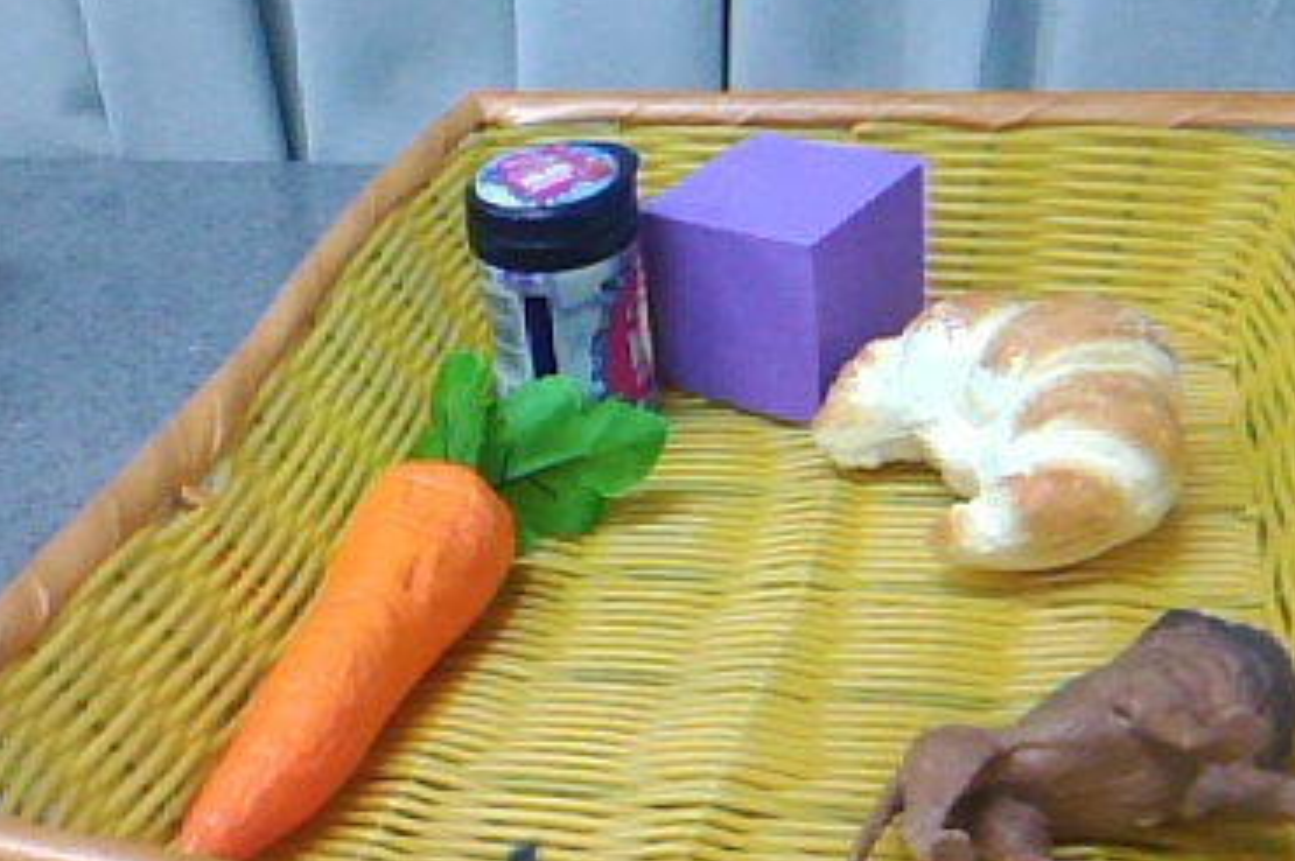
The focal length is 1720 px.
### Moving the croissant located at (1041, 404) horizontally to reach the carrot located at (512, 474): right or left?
left

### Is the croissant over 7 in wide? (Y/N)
N

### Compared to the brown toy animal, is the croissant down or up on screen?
up

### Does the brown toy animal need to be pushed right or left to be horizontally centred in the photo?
left

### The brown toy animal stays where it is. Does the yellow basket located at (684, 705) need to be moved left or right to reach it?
right

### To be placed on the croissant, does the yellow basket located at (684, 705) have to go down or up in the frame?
up

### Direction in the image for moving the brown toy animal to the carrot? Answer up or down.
up

